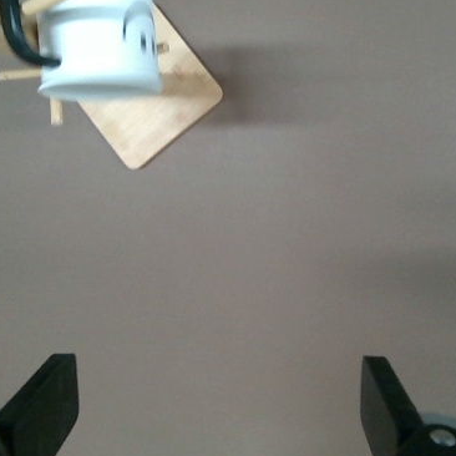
In the eye-in-hand camera, the up/down gap between the gripper's aim and the cup is 0.157 m up.
The lateral correction needed for the cup is to the left.
The approach-axis offset between the TCP and the cup is 0.181 m.
